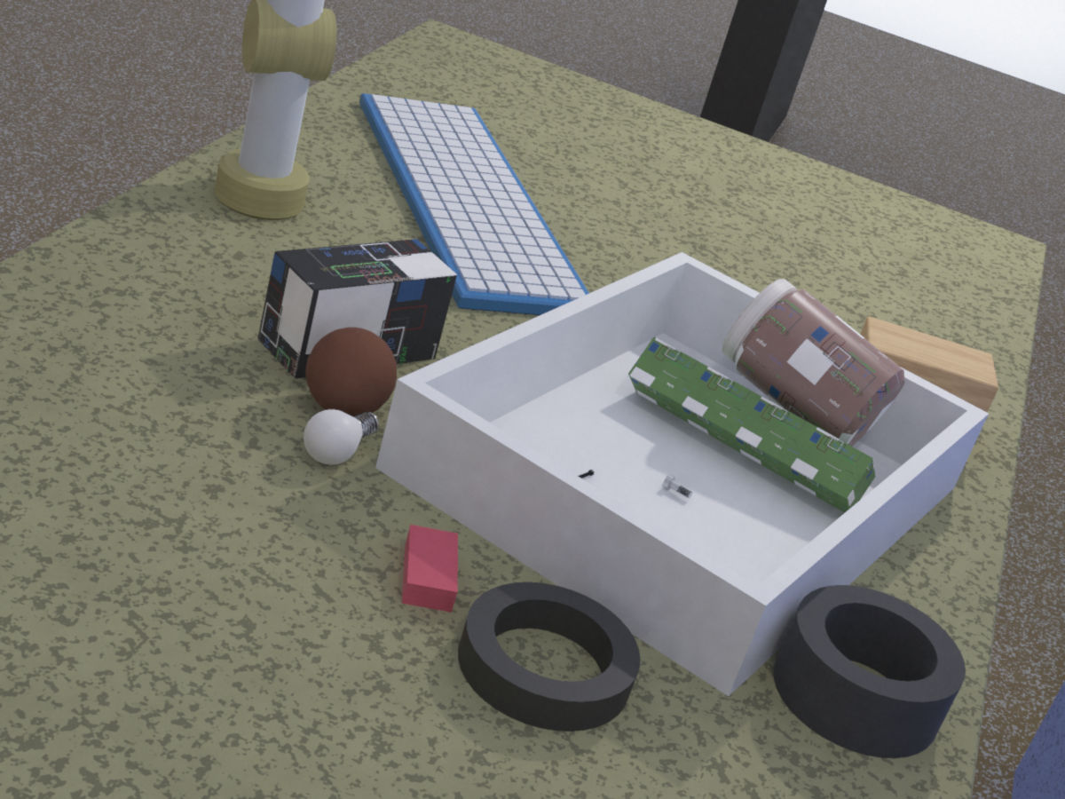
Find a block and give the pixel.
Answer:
(430, 568)

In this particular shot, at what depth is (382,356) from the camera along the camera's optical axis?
3.850 feet

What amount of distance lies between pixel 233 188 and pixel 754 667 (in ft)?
2.16

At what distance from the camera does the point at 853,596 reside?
108.4 centimetres

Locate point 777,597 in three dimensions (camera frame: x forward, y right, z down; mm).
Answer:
(1014, 153, 124)

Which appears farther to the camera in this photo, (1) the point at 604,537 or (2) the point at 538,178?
(2) the point at 538,178

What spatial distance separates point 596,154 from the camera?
179.0 cm

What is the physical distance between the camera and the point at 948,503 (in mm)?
1323

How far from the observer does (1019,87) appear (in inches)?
209.33

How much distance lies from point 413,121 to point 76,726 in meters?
0.95

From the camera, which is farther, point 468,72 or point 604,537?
point 468,72

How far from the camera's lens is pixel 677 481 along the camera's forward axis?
1239 mm

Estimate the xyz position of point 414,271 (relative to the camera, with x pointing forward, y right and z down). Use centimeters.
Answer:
(125.7, -9.1, -9.9)

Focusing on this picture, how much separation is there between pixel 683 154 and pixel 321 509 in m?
0.90

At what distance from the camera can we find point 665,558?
1.03 m

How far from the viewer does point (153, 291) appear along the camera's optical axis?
4.224 ft

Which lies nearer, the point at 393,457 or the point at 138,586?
the point at 138,586

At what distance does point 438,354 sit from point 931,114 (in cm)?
379.5
